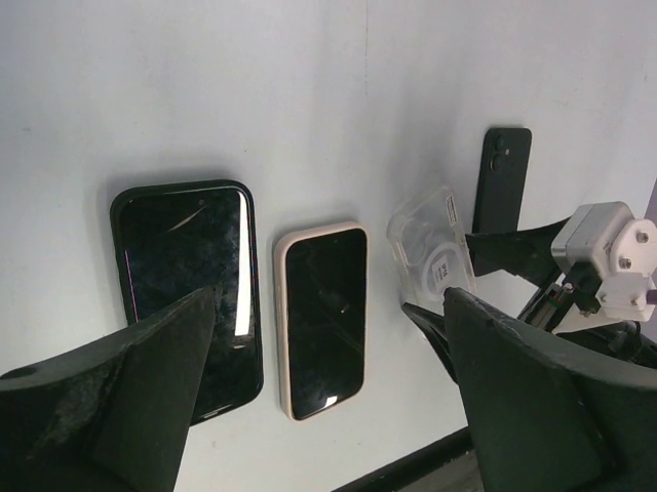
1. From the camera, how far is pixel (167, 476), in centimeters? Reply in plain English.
About 10.7 centimetres from the camera.
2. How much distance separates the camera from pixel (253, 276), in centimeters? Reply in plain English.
24.8 centimetres from the camera.
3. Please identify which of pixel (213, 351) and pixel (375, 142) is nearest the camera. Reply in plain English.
Pixel (213, 351) is nearer.
